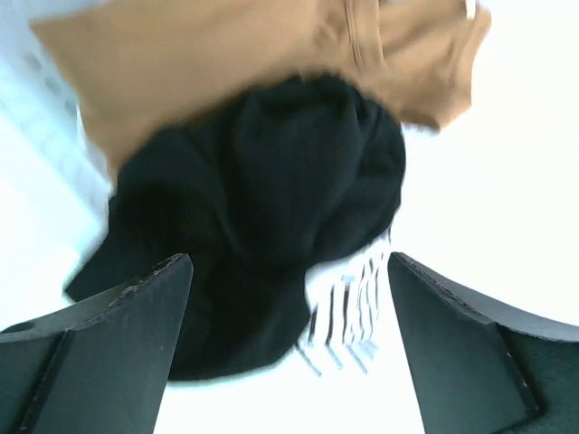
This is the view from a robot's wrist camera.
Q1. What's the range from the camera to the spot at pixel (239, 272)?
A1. Around 213 mm

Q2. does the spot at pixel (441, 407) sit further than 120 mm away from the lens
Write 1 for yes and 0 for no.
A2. 0

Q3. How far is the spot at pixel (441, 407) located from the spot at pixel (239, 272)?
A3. Around 138 mm

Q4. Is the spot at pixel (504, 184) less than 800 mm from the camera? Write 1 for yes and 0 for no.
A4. 1

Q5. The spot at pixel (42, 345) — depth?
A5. Around 61 mm

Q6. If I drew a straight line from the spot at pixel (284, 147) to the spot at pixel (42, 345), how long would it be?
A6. Around 175 mm

